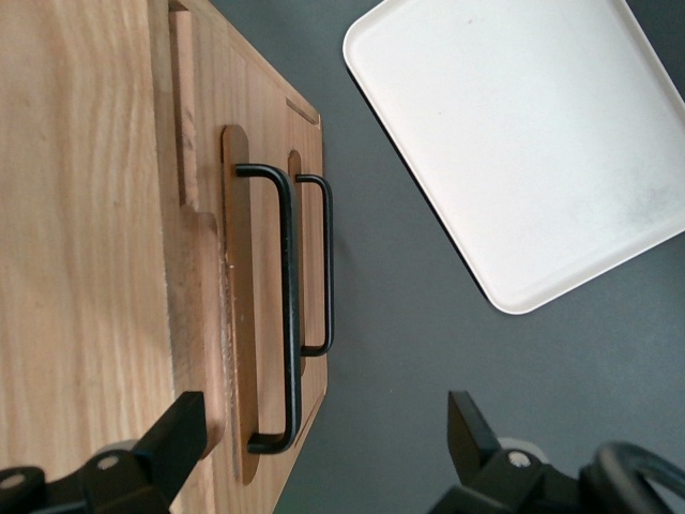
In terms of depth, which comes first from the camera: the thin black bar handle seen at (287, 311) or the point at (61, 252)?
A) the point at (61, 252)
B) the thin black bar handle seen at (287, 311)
A
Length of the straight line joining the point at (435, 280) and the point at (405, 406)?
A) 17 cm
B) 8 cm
A
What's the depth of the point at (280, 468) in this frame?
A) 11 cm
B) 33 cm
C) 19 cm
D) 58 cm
B
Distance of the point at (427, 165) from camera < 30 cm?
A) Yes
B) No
B
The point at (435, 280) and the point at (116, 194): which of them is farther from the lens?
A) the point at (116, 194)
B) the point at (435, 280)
B
